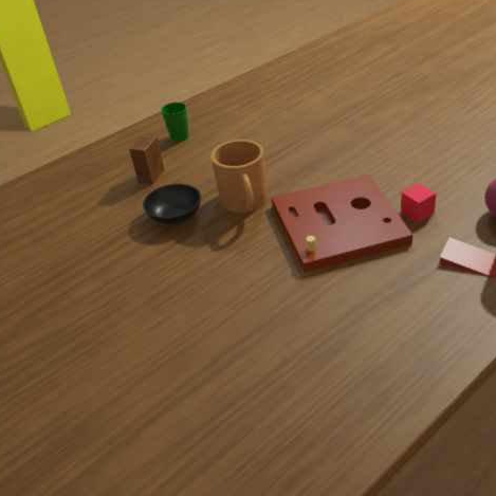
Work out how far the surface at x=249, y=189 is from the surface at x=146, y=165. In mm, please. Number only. 226
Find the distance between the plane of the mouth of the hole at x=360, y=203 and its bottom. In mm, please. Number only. 16
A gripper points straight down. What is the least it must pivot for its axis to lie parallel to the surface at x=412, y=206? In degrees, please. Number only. 1
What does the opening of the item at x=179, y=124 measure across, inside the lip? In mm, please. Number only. 44
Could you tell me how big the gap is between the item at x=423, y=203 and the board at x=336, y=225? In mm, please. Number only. 17
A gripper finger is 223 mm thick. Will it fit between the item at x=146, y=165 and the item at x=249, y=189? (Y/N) N
